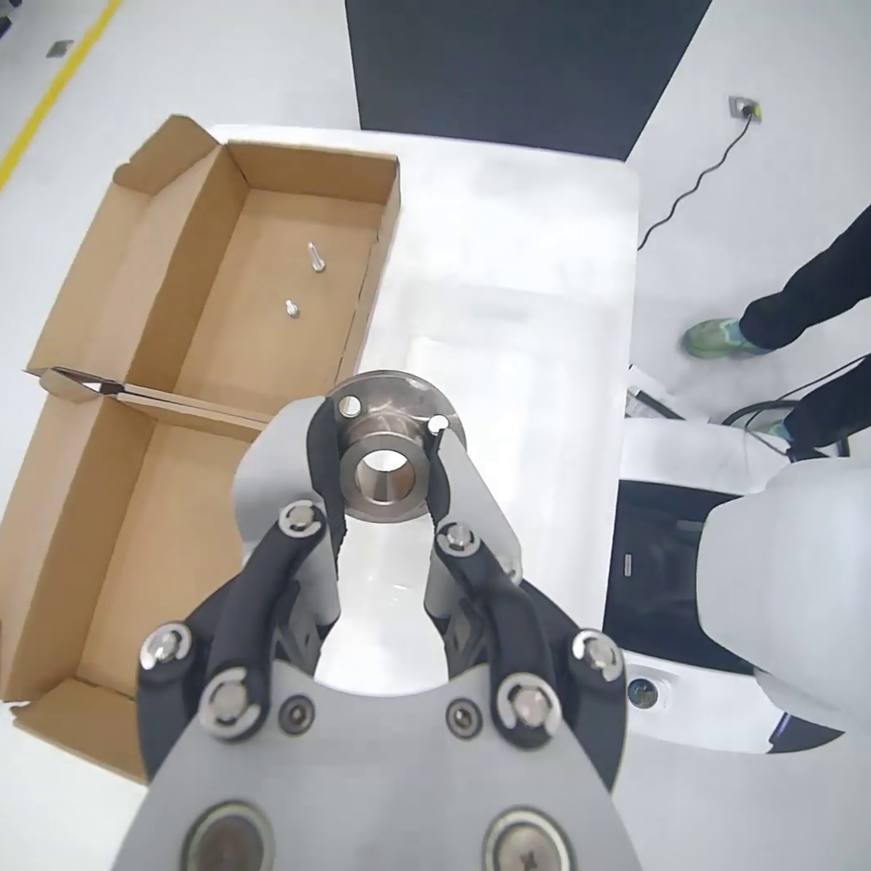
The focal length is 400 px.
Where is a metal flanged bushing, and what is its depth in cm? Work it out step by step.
Location: (390, 416)
Opposite edges: (392, 370), (409, 519)
Apparent size = √((409 − 392)² + (519 − 370)²) = 150 px
Real size ≈ 5.2 cm
Depth = focal length × real size / apparent size = 400 × 5.2 / 150 = 13.9 cm
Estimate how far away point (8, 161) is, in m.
1.505
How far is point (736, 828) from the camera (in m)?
0.841
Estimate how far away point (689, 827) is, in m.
0.853
